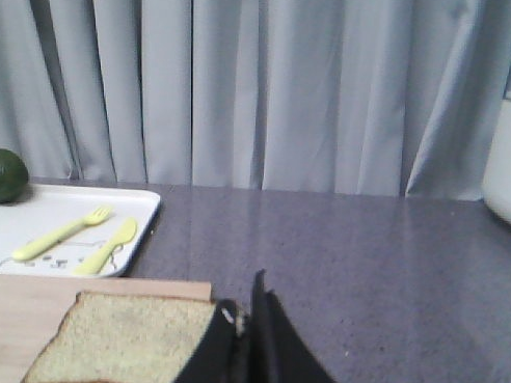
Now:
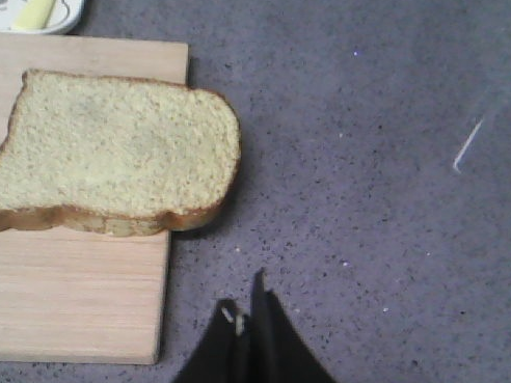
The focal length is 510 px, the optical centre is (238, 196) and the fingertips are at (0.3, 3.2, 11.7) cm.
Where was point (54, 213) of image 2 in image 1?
out of view
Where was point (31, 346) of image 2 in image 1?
out of view
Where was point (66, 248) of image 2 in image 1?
out of view
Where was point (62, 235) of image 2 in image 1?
out of view
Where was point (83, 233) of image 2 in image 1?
out of view
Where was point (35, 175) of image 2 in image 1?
[77, 360]
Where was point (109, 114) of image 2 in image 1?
[145, 319]
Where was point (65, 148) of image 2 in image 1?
[105, 341]
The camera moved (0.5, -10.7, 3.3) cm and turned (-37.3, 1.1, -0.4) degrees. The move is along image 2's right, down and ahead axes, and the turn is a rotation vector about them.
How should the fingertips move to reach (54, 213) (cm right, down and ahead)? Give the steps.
Same point in image 1: out of view, so can't triangulate
Depth ≈ 28.8 cm
Right of the camera = (x − centre x) × depth / focal length = (54 − 238) × 28.8 / 510 = -10.4 cm
Down from the camera = (y − centre y) × depth / focal length = (213 − 196) × 28.8 / 510 = 1.0 cm
From the fingertips = (right, down, depth) − fingertips = (-10.4, 1.0, 28.8) − (0.3, 3.2, 11.7) = (-10.7, -2.2, 17.1) cm
Would the fingertips close on that exact spot? no
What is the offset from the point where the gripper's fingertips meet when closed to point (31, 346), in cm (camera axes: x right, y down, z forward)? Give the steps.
Same point in image 1: out of view, so can't triangulate
Depth ≈ 25.8 cm
Right of the camera = (x − centre x) × depth / focal length = (31 − 238) × 25.8 / 510 = -10.5 cm
Down from the camera = (y − centre y) × depth / focal length = (346 − 196) × 25.8 / 510 = 7.6 cm
From the fingertips = (right, down, depth) − fingertips = (-10.5, 7.6, 25.8) − (0.3, 3.2, 11.7) = (-10.8, 4.4, 14.1) cm
Would the fingertips close on that exact spot? no
